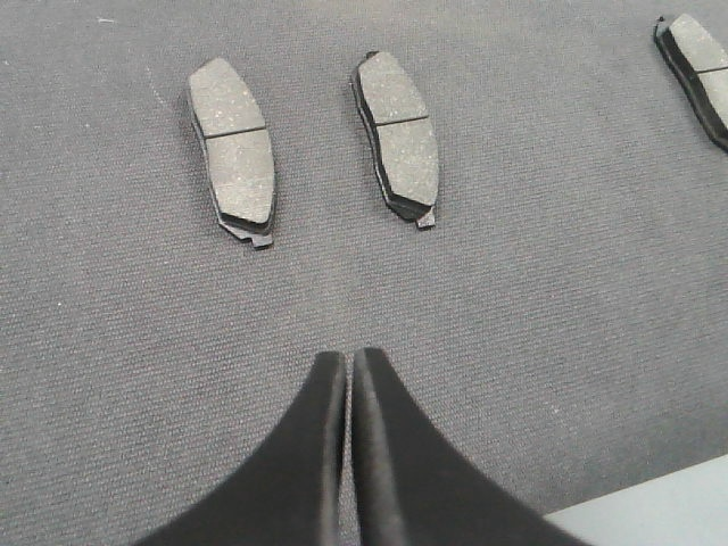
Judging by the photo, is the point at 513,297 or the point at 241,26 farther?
the point at 241,26

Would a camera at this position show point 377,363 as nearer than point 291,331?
Yes

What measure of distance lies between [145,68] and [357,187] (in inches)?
5.35

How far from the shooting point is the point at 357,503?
9.1 cm

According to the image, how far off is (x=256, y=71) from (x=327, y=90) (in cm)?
4.2

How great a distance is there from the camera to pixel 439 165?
31.8 cm

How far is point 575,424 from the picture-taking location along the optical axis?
10.82 inches

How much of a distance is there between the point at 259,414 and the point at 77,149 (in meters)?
0.164

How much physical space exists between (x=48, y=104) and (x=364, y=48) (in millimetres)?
180

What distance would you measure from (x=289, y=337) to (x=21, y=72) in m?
0.204

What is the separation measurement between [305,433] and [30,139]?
27.0 cm

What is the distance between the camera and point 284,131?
311mm

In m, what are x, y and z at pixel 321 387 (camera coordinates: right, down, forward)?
(-0.005, 0.025, 0.102)

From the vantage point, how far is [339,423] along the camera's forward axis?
9.3cm

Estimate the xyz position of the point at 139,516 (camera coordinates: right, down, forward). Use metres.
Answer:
(-0.087, 0.110, 0.232)

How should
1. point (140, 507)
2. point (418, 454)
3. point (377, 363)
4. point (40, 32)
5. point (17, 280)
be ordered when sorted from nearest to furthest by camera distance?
point (418, 454), point (377, 363), point (140, 507), point (17, 280), point (40, 32)

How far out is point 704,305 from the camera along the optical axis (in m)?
0.310

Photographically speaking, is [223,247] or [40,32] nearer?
[223,247]

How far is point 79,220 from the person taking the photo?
275 mm

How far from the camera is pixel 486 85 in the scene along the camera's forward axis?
1.131 feet

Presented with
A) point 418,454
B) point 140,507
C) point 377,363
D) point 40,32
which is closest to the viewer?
point 418,454

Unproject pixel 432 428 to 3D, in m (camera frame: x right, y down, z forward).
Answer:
(0.013, 0.028, 0.087)

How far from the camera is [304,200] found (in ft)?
0.974
